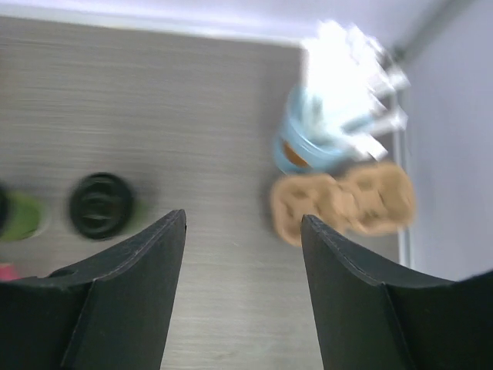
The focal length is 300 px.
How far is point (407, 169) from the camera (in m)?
0.55
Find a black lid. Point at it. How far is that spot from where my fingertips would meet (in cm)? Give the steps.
Where the fingertips would meet: at (242, 221), depth ≈ 14.9 cm
Black lid: at (102, 200), depth ≈ 37.5 cm
Forward = object depth - fingertip depth = 37.5 - 14.9 = 22.6 cm
Right of the fingertips ≈ -17.9 cm
Down from the fingertips ≈ 0.1 cm
Straight-line distance = √(forward² + right² + down²) = √(22.6² + (-17.9)² + 0.1²) = 28.8 cm
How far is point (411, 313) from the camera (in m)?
0.05
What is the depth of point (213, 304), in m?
0.47
